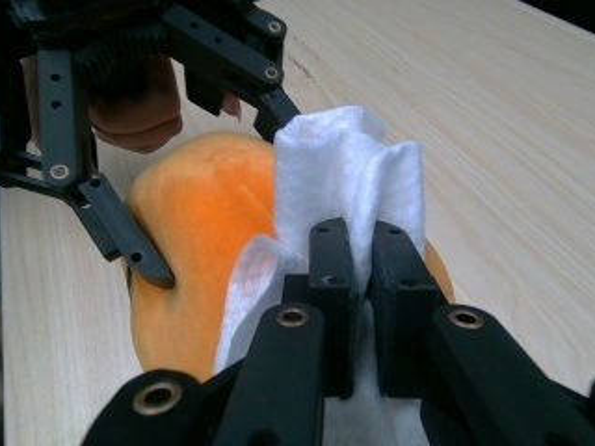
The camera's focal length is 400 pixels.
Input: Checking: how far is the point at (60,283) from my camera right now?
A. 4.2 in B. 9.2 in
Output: B
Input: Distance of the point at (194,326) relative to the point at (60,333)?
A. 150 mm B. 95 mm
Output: A
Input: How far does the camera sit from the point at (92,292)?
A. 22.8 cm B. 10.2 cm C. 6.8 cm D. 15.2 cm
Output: A
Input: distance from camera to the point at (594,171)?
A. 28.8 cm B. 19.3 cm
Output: A
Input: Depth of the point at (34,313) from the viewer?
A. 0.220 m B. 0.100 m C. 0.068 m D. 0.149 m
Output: A
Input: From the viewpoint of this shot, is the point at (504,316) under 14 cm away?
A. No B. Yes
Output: A
